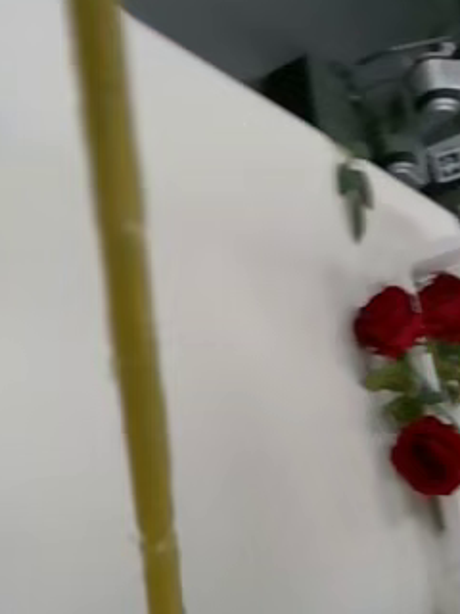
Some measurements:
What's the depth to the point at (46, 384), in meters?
0.441 m from the camera.
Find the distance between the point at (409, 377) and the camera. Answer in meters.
About 0.827 m from the camera.
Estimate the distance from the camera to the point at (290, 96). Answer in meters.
It's roughly 2.525 m from the lens.
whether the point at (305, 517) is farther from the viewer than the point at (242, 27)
Nope.
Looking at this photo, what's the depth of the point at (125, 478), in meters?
Maybe 0.474 m.
